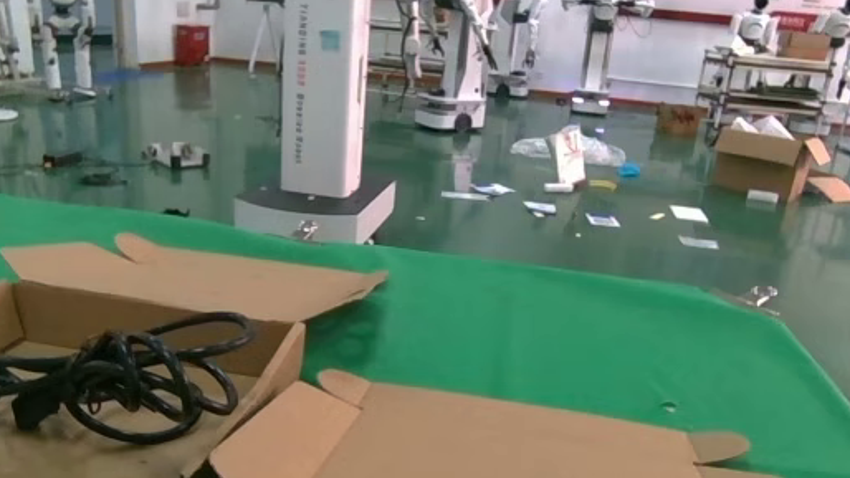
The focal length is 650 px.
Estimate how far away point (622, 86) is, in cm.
656.3
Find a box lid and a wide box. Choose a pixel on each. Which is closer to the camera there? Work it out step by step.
Box lid: at (260, 290), depth: about 60.4 cm
Wide box: at (764, 162), depth: about 436.1 cm
Compare the depths: 60.4 < 436.1
Closer: box lid
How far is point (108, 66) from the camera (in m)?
6.53
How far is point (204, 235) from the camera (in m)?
0.78
